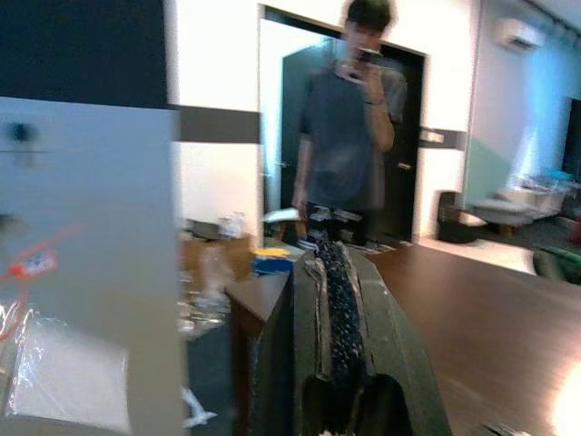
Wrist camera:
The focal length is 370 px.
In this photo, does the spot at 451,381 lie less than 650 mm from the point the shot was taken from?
yep
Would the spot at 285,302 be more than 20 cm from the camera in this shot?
nope
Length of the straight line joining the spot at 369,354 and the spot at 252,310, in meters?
approx. 0.629 m
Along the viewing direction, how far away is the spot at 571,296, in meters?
approx. 0.813 m
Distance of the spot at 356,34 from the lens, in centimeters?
approx. 125.7 cm
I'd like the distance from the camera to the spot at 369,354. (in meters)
approx. 0.069 m
